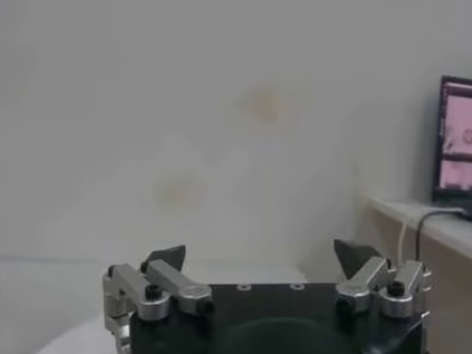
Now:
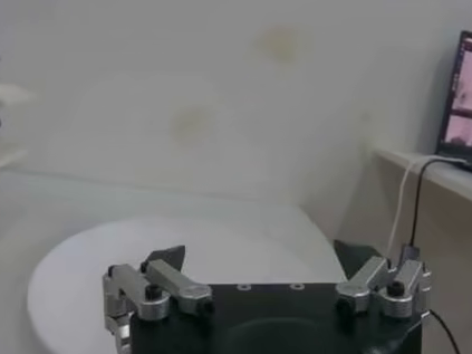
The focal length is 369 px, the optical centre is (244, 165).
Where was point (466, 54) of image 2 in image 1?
[450, 98]
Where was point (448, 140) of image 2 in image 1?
[442, 185]
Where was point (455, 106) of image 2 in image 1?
[446, 151]
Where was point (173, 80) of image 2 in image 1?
[155, 151]
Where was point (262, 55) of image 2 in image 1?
[244, 117]
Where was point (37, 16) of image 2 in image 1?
[13, 99]
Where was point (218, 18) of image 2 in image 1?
[195, 86]
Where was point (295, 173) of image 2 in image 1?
[288, 233]
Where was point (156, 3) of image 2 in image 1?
[133, 77]
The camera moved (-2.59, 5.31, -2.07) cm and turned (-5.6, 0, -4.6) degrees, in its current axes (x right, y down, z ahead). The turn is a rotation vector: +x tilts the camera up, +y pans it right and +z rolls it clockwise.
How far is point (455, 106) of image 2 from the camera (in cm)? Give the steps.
Match in image 1: (446, 151)
Lens distortion: small
Without the rotation = (446, 151) rotated by (5.6, 0, 4.6) degrees = (449, 131)
Shift in y = 131 - 106 = 25 px
Pixels from centre = 131 - 165 = -34 px
Depth = (focal length * move down - pixels from centre * move ahead) / shift = (369 * 5.31 - (-34) * (-2.07)) / 25 = (1959.39 - 70.38) / 25 = 1889.01 / 25 = 75.6 cm
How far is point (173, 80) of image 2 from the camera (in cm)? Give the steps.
Match in image 1: (155, 151)
Lens distortion: small
Without the rotation = (155, 151) rotated by (5.6, 0, 4.6) degrees = (157, 107)
Shift in y = 107 - 80 = 27 px
Pixels from centre = 107 - 165 = -58 px
Depth = (focal length * move down - pixels from centre * move ahead) / shift = (369 * 5.31 - (-58) * (-2.07)) / 27 = (1959.39 - 120.06) / 27 = 1839.33 / 27 = 68.1 cm
